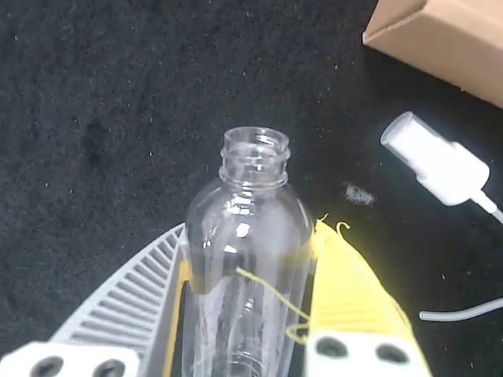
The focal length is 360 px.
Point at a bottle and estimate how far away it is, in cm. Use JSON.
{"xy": [248, 223], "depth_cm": 11.0}
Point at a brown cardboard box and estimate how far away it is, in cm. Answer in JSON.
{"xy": [449, 38], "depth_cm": 11.2}
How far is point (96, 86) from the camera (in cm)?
15.6
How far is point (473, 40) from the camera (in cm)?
10.8
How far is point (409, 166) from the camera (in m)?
0.155
